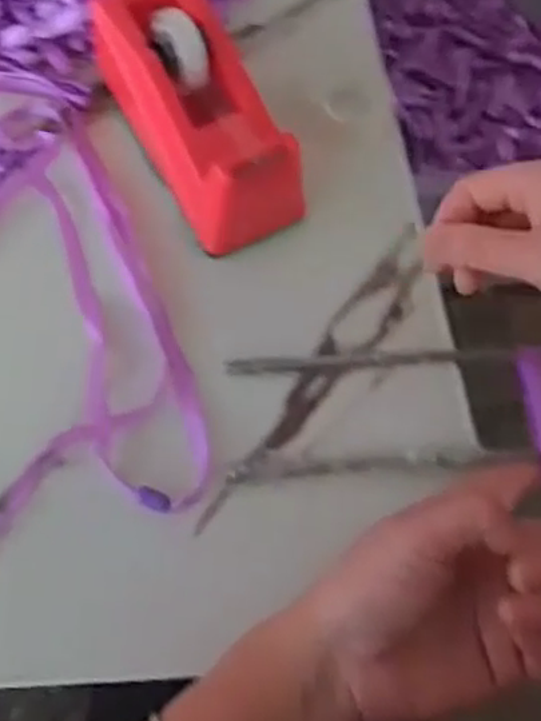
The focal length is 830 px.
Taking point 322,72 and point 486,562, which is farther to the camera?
point 322,72

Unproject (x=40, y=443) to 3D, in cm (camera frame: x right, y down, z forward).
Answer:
(-10.8, 3.9, 39.5)

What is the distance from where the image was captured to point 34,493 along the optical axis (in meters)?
0.39

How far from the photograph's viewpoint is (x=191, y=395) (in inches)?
16.09

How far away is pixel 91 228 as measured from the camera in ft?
1.42

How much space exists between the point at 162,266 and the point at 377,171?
0.440ft

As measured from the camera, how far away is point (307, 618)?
0.35 meters

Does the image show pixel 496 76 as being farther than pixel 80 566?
Yes

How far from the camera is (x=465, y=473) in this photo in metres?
0.41

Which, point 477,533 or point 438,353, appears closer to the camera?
point 477,533

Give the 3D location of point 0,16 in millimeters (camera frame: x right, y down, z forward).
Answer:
(-167, -211, 471)

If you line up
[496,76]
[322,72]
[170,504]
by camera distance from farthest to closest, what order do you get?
1. [496,76]
2. [322,72]
3. [170,504]

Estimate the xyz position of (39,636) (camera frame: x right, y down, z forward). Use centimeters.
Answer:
(-9.9, 11.4, 37.2)

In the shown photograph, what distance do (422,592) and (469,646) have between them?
31 mm

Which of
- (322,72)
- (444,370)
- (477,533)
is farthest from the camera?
(322,72)

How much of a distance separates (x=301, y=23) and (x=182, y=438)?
0.910ft

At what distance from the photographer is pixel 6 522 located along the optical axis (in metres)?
0.39

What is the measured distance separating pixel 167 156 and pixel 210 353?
0.10 metres

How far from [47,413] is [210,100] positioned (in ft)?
0.57

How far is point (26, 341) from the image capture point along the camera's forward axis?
1.346 ft

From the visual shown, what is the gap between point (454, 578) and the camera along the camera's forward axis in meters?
0.36

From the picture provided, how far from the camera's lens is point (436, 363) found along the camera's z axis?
16.91 inches

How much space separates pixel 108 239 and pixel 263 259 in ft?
0.27
